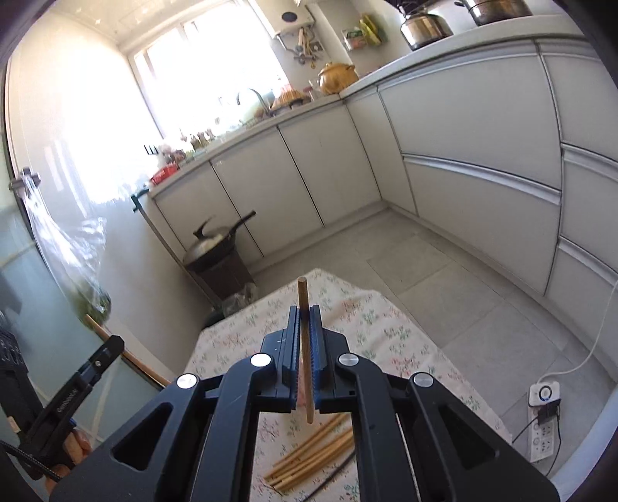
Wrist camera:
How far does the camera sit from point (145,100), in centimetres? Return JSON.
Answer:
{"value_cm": 136}
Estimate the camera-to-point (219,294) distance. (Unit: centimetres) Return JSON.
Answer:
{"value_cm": 120}
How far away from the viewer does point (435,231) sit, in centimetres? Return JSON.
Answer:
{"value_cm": 105}
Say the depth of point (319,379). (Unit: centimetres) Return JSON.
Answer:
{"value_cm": 7}
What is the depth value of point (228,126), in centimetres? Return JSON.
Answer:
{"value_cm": 158}
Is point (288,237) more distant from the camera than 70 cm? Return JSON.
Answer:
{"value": true}
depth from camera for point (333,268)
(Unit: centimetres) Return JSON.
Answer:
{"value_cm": 121}
